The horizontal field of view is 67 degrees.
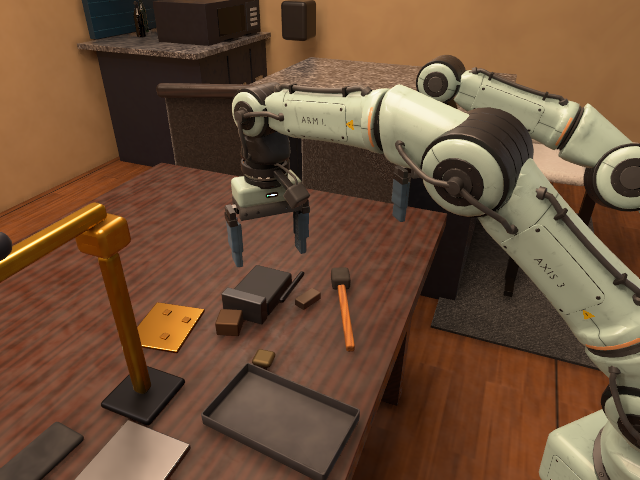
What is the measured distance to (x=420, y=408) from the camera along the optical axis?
1794 mm

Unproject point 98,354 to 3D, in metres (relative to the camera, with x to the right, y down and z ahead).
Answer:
(-0.452, 0.233, 0.982)

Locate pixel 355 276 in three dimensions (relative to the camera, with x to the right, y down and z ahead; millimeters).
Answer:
(90, 93, 1223)

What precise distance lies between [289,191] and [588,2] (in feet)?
10.686

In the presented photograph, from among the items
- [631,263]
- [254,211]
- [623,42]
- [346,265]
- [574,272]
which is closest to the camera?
[574,272]

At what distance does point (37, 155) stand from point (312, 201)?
256.6cm

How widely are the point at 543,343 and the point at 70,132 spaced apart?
3.328 meters

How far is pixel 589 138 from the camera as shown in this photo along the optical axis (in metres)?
0.668

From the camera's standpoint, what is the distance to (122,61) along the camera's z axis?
3.399 m

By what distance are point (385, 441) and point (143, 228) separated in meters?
1.077

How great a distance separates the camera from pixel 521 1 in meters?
3.133

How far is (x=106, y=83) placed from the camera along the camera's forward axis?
3547mm

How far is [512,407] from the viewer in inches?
70.87

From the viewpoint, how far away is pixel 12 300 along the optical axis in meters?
1.131

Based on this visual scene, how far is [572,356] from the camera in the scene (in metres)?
2.004

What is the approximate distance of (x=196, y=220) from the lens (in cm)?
147.2

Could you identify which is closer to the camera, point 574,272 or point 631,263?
point 574,272

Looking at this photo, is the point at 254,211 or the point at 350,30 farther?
the point at 350,30

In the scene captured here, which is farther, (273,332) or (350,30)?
(350,30)

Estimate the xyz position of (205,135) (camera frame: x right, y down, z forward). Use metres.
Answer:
(-0.459, -0.419, 1.932)

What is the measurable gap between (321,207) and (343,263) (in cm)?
32.9

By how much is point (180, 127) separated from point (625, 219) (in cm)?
277.7

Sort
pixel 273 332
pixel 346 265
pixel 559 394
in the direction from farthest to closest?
pixel 559 394
pixel 346 265
pixel 273 332
